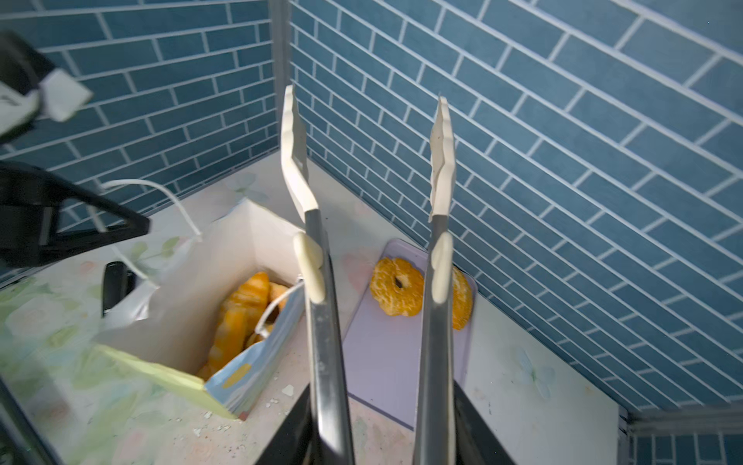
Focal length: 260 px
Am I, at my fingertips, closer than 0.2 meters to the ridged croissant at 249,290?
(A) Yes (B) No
(B)
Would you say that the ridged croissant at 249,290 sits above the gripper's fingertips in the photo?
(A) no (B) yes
(B)
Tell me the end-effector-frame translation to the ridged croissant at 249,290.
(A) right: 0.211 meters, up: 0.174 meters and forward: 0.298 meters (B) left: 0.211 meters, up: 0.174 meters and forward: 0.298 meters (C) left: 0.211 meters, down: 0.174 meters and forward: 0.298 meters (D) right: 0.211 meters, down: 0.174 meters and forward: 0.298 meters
(C)
